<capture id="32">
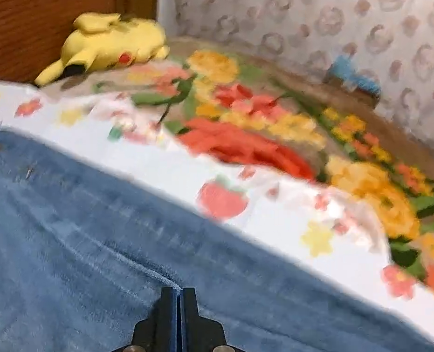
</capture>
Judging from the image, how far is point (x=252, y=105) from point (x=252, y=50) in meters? Straight line: 1.11 metres.
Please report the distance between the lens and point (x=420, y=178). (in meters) It's about 0.91 metres away.
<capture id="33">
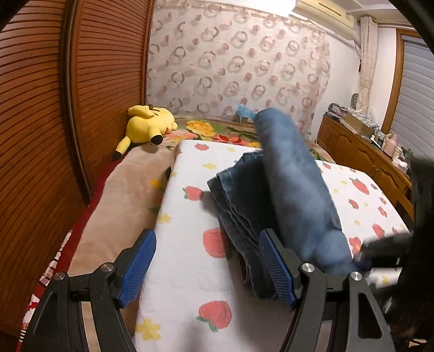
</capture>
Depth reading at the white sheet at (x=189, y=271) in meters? The camera is 0.18 metres from the white sheet at (x=189, y=271).
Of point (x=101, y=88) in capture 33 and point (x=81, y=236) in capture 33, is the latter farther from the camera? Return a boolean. False
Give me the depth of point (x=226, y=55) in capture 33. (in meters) 1.72 metres.
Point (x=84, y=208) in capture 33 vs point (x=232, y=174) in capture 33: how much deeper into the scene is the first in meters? It's 0.36 metres deeper.
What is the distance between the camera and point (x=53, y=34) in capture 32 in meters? It's roughly 0.83 metres from the lens.
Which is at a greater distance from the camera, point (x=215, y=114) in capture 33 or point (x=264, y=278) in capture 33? Point (x=215, y=114) in capture 33 is farther.
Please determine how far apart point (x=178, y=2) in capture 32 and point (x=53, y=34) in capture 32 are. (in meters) My estimate is 1.36 metres.
